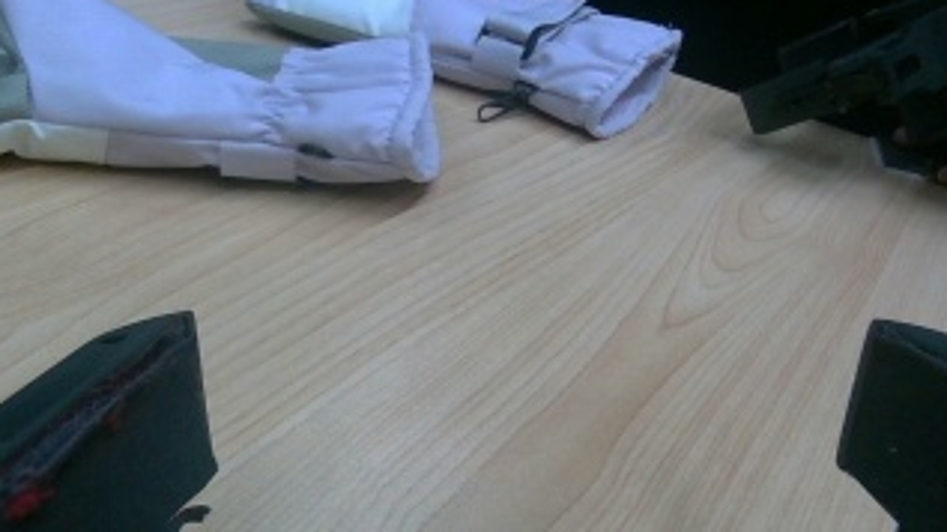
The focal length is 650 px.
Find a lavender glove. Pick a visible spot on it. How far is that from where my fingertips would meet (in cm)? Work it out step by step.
Where the fingertips would meet: pixel (521, 328), depth ≈ 11.2 cm
Lavender glove: pixel (575, 61), depth ≈ 31.3 cm
Forward = object depth - fingertip depth = 31.3 - 11.2 = 20.1 cm
Right of the fingertips ≈ 4.4 cm
Down from the fingertips ≈ -12.6 cm
Straight-line distance = √(forward² + right² + down²) = √(20.1² + 4.4² + (-12.6)²) = 24.1 cm
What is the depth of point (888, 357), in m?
0.083
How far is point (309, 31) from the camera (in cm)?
36.8
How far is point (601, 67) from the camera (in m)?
0.308
